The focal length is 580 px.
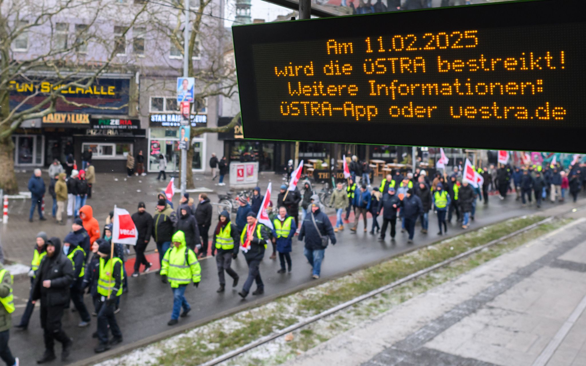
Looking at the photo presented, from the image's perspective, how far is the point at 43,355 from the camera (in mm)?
8500

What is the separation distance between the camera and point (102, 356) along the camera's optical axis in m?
8.59

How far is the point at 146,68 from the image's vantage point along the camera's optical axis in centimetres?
3197

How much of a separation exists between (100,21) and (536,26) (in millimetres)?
30260

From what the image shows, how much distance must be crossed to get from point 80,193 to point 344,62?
53.4ft

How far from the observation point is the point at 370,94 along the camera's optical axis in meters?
5.07

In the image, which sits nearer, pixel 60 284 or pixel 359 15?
pixel 359 15

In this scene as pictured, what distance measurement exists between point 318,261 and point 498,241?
7869mm

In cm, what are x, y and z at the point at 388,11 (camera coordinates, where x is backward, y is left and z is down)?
(-609, -99, -179)

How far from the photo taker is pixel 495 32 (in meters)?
4.45

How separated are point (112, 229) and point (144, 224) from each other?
3.72 ft

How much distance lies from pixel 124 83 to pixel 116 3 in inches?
408

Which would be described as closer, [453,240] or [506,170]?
[453,240]

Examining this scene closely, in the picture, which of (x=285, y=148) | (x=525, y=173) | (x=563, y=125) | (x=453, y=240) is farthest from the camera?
(x=285, y=148)

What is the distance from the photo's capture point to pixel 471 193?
68.5ft

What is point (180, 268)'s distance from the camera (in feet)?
32.8

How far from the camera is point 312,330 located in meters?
10.1

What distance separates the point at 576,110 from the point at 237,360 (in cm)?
617

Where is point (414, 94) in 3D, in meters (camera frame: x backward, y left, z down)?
(-4.90, -1.02, -0.74)

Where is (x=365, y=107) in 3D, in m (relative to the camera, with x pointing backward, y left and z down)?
(-5.11, -0.63, -0.66)

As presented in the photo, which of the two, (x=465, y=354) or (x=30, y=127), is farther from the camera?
(x=30, y=127)

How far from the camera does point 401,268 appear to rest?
47.8 ft

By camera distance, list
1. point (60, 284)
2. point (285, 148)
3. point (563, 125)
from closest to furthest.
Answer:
1. point (563, 125)
2. point (60, 284)
3. point (285, 148)
